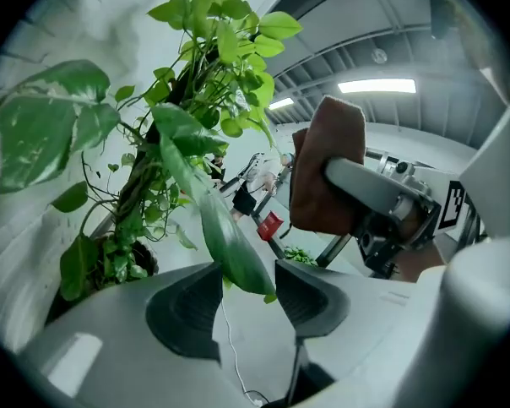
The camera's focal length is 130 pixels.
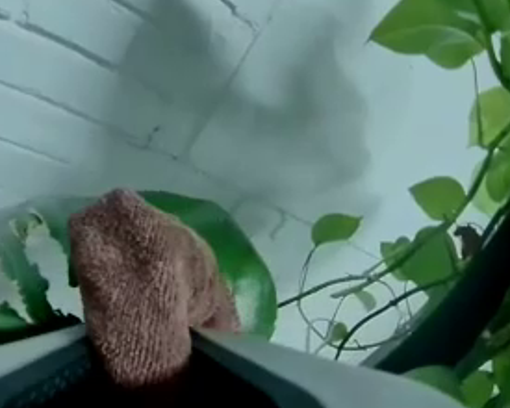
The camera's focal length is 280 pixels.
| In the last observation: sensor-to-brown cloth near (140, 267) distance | 67 millimetres |
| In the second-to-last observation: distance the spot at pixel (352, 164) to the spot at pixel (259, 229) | 2927 millimetres |
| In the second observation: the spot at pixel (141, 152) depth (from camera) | 320 millimetres |
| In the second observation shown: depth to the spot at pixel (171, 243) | 75 millimetres |
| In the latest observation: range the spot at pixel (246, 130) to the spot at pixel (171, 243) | 327 millimetres |
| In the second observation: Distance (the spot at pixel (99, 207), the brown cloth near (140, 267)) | 26 millimetres |
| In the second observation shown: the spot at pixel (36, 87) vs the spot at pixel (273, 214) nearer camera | The spot at pixel (36, 87) |
